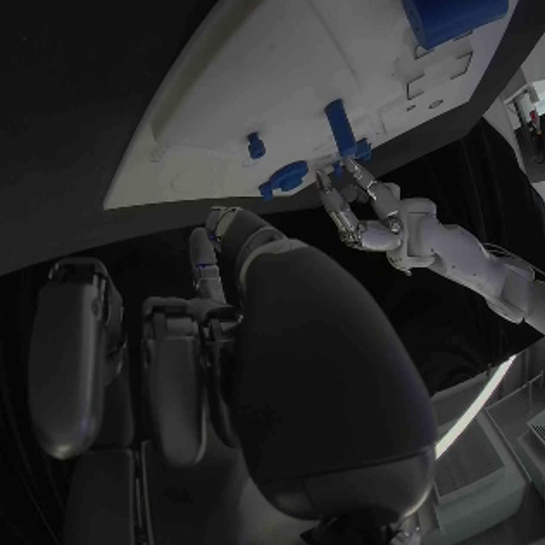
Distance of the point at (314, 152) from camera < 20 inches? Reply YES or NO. YES
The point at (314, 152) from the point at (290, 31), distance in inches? 8.7
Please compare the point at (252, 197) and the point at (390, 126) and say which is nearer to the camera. point at (390, 126)
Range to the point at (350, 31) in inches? 4.4
